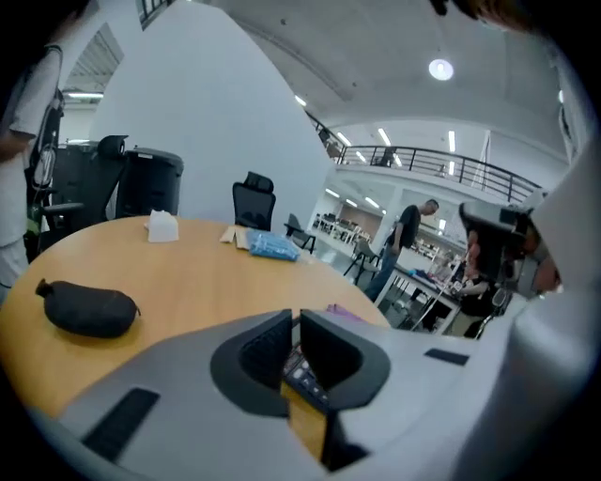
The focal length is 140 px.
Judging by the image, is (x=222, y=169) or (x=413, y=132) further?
(x=413, y=132)

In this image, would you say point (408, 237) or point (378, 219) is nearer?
point (408, 237)

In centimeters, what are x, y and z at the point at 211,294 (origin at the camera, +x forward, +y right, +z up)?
(25.5, -17.7, -11.1)

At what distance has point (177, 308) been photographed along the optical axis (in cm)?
18.6

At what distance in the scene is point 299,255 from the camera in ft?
1.907

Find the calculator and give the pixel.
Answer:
[302,376]

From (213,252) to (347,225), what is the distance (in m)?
5.890

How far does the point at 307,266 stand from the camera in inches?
22.53

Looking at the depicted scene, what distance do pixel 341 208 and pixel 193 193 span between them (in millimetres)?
5661

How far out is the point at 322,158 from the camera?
8.303 feet

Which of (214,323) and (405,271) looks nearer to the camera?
(214,323)

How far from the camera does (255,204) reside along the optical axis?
1401 mm

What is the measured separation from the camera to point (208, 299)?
0.240 metres

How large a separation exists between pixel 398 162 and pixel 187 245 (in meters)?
5.099

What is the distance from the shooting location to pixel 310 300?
363mm

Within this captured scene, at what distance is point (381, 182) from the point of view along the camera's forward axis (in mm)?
3411

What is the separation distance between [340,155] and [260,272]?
5448 mm

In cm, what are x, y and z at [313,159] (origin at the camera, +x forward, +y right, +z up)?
(242.8, 28.1, 151.7)
